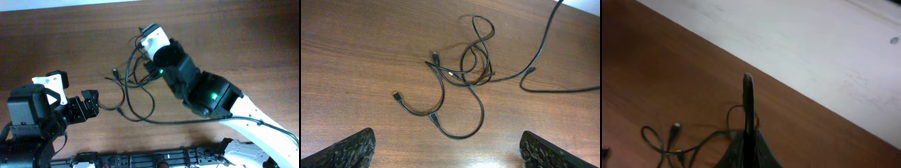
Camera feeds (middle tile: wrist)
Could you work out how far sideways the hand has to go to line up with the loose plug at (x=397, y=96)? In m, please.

0.138 m to the left, approximately.

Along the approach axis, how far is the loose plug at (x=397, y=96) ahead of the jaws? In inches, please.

Something like 10.7 in.

